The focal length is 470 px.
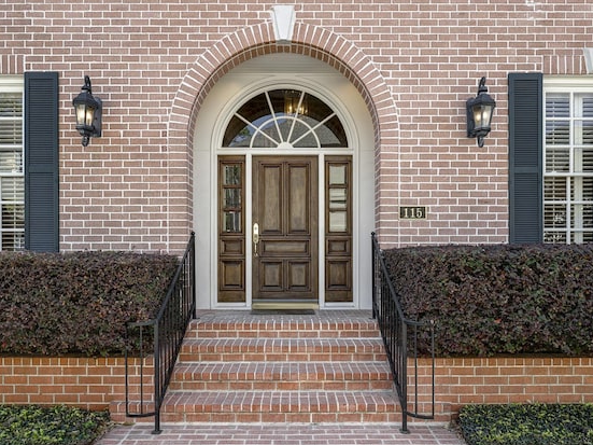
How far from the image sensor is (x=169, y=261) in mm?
4522

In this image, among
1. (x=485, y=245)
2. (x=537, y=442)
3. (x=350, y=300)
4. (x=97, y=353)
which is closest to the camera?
(x=537, y=442)

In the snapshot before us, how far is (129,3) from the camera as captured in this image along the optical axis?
5112 millimetres

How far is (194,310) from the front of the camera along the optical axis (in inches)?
206

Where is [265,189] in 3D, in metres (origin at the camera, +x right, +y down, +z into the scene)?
(-0.41, -0.44, 6.18)

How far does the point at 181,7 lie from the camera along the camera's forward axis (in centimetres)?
513

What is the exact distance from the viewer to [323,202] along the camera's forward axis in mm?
6157

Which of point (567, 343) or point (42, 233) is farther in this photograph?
point (42, 233)

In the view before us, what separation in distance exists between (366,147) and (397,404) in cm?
327

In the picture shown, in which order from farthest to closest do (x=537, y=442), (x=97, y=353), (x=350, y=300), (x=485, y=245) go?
(x=350, y=300)
(x=485, y=245)
(x=97, y=353)
(x=537, y=442)

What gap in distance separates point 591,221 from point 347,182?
113 inches

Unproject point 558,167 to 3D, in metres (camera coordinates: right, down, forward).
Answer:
(2.99, -0.63, 5.47)

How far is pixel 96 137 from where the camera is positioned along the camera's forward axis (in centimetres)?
508

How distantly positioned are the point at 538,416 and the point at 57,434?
12.5 ft

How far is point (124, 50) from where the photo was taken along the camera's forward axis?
5.12 meters

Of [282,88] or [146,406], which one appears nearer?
[146,406]

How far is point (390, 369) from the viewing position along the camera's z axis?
4.43 meters

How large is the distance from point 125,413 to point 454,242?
370cm

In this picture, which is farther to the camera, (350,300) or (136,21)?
(350,300)

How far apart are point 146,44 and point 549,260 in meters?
4.54

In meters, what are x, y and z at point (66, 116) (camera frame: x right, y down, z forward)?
(-2.52, -1.16, 5.11)

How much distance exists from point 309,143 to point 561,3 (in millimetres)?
3207

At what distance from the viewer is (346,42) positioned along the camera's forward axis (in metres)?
5.18
